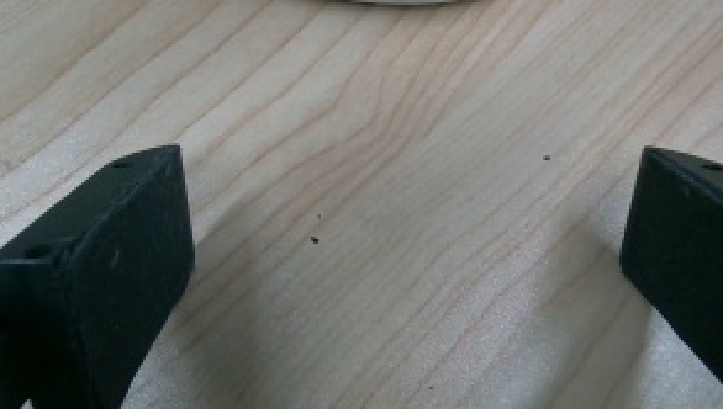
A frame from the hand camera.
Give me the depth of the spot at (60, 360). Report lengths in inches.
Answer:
2.5 in.
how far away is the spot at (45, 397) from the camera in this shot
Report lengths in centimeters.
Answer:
6.7 cm.
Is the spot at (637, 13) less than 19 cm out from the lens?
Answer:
Yes.
